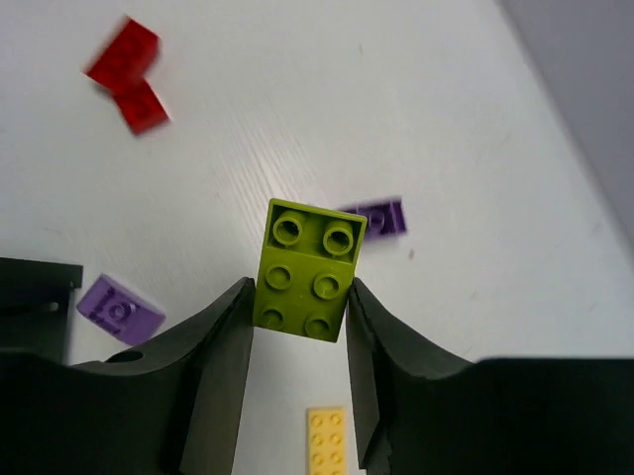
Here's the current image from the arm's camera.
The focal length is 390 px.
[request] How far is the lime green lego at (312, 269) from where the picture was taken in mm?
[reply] 126mm
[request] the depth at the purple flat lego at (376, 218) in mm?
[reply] 327mm
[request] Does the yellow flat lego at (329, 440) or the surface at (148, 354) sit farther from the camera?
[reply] The yellow flat lego at (329, 440)
